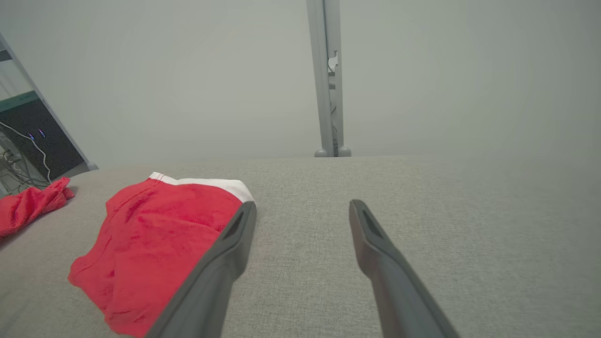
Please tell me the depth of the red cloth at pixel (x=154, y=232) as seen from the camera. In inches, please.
8.9
